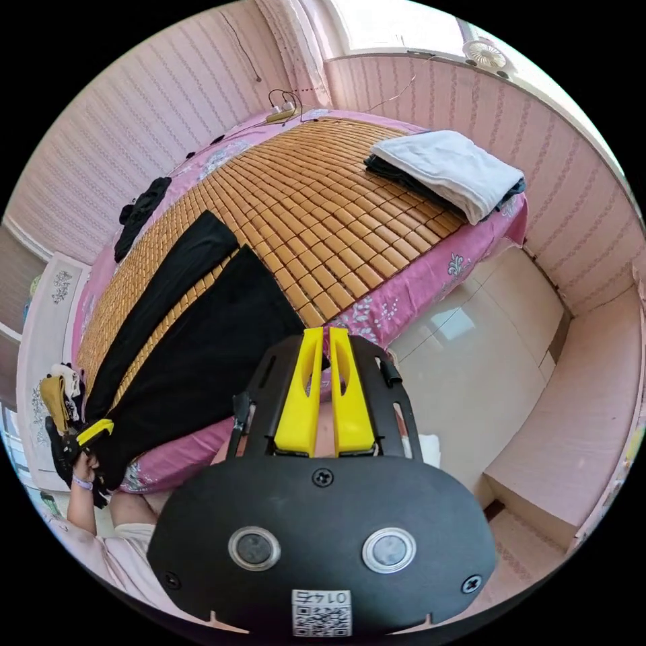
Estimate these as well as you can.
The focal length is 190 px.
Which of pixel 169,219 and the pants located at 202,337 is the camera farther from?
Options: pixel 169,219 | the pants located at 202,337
pixel 169,219

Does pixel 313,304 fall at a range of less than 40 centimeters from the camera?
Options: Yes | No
Yes

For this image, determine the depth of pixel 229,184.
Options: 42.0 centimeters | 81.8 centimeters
42.0 centimeters

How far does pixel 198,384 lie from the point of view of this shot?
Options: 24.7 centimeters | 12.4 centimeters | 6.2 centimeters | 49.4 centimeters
24.7 centimeters

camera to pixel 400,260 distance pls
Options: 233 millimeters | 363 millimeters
233 millimeters

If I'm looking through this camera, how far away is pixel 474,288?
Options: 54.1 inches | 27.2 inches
27.2 inches

